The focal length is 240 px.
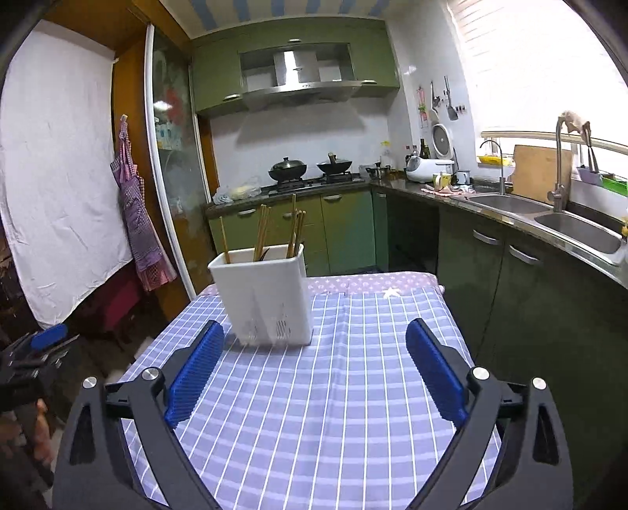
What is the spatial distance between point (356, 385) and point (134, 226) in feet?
4.392

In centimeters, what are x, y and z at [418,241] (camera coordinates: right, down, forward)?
(57.5, -9.8, 120.8)

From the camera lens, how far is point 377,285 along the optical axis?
530mm

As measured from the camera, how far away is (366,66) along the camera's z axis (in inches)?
60.24

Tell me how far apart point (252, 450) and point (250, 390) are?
0.102 metres

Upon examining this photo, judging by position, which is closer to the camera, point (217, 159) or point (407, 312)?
point (407, 312)

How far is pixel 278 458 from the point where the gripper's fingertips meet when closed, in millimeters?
207

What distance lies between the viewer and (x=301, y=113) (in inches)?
78.63

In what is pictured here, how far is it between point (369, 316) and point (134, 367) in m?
0.477

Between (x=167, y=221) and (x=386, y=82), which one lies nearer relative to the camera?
(x=167, y=221)

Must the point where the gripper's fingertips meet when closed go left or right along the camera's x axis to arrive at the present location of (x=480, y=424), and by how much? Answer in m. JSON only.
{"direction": "right", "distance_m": 0.045}

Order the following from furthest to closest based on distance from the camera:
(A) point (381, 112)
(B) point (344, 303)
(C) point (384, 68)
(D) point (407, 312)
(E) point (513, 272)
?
(A) point (381, 112), (C) point (384, 68), (E) point (513, 272), (B) point (344, 303), (D) point (407, 312)

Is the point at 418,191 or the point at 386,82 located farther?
the point at 386,82

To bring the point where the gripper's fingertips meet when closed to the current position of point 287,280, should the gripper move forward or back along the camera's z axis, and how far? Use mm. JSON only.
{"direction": "forward", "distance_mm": 207}

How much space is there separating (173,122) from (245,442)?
1756 mm

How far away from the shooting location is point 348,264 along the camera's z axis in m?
2.024

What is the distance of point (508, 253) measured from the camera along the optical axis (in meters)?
0.572

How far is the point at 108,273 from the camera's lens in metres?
0.925

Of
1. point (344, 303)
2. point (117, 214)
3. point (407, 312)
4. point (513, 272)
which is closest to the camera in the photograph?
point (407, 312)

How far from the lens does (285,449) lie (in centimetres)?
21.5

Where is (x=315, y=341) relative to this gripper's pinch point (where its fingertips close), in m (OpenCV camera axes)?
(0.006, 0.103, 0.263)

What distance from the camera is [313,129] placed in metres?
2.064

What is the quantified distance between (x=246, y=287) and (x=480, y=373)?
328mm

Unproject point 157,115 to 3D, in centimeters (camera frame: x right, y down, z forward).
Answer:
(-91.3, -84.9, 102.1)

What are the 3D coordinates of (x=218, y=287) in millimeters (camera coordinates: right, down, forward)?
(-145, 44, 358)

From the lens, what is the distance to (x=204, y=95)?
1.500 m

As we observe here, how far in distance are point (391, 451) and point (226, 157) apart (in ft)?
7.841
